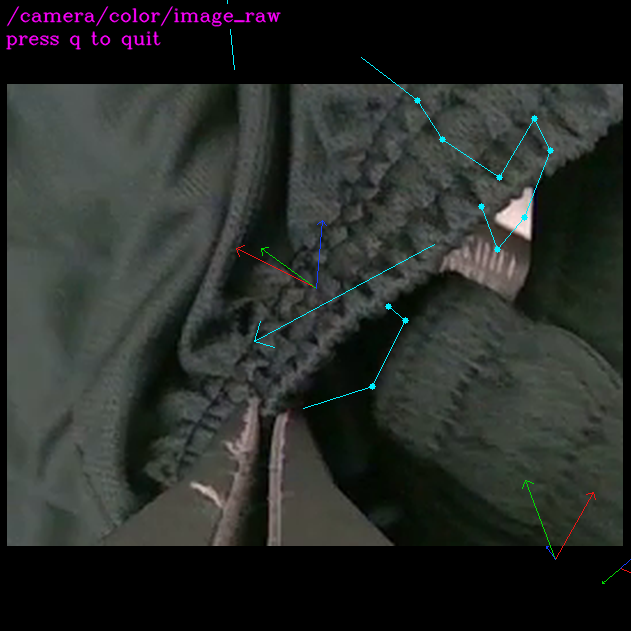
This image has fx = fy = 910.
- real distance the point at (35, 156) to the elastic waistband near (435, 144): 0.107 metres
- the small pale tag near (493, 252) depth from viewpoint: 0.179 metres
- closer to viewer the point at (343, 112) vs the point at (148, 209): The point at (343, 112)
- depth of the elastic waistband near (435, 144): 0.146 metres
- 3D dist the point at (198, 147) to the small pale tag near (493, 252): 0.067 metres
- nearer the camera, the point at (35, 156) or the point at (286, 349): The point at (286, 349)
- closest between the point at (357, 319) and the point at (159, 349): The point at (357, 319)
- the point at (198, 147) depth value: 0.196 metres
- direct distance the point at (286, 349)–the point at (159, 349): 0.055 metres
